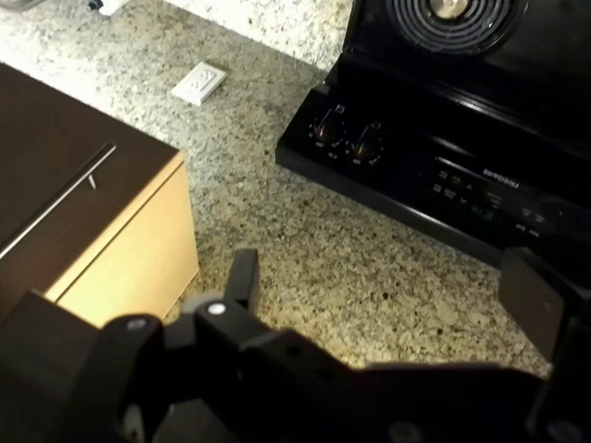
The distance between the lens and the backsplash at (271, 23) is 39 in.
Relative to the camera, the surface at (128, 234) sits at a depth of 18 in.
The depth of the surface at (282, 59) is 40 in.
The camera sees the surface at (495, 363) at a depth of 28 in.
